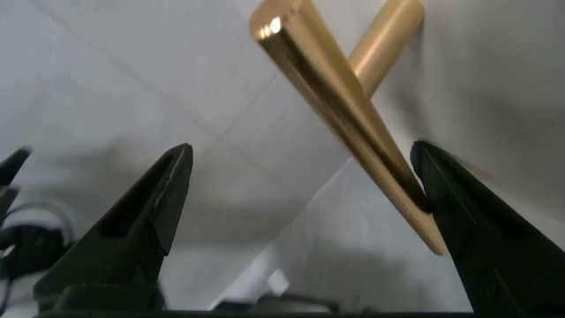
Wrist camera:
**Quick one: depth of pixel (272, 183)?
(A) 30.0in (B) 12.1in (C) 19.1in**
(A) 30.0in

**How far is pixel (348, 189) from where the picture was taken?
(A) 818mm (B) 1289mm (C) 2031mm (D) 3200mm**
(A) 818mm

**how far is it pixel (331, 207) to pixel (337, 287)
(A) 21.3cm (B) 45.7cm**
(A) 21.3cm

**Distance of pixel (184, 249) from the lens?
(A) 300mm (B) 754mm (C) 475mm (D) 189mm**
(B) 754mm

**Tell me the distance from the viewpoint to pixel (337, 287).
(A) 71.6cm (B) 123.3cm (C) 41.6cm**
(A) 71.6cm

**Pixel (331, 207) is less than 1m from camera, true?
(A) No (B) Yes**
(B) Yes

